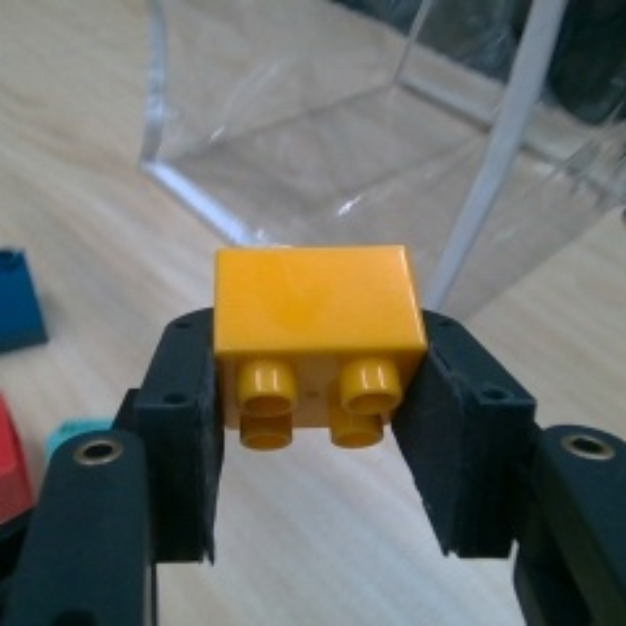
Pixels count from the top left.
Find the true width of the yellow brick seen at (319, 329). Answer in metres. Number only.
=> 0.032
